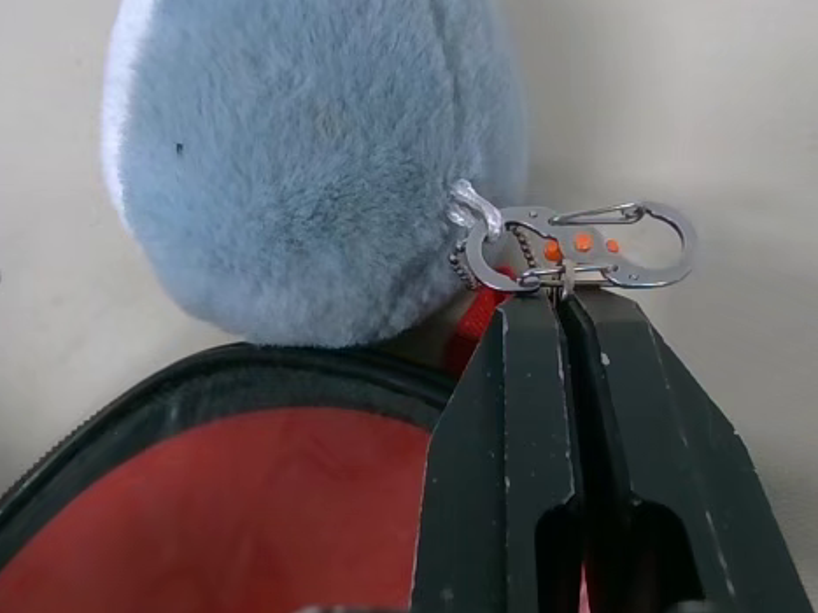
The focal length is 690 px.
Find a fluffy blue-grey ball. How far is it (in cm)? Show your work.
Position in the image: (312, 72)
Edges: (105, 82), (517, 82)
Size in pixels = 517 - 105 = 412 px
Real size ≈ 6.0 cm
Depth = focal length * real size / size in pixels = 690 * 6.0 / 412 = 10.0 cm
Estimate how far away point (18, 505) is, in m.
0.14
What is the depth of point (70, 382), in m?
0.16
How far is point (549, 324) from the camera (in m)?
0.08
